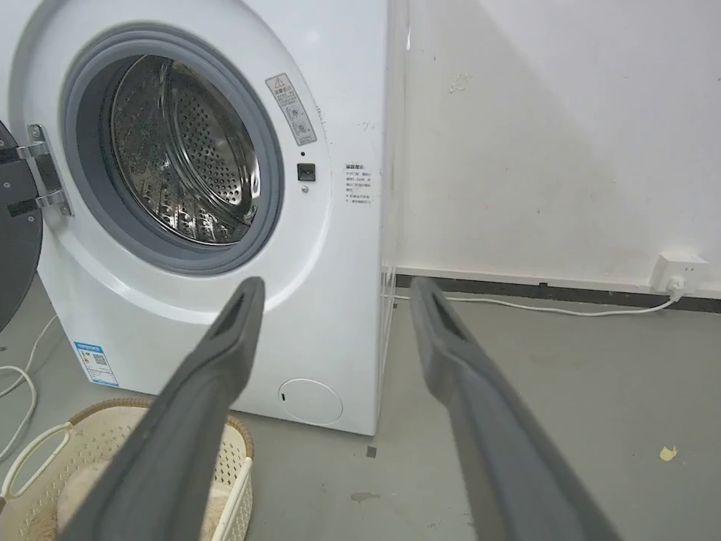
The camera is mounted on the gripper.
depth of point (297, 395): 62.6 cm
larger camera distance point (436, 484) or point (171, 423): point (436, 484)
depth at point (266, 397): 64.3 cm
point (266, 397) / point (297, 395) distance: 6.3 cm
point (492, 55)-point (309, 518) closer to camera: point (309, 518)
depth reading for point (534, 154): 89.3 cm
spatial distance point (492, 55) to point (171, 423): 94.5 cm
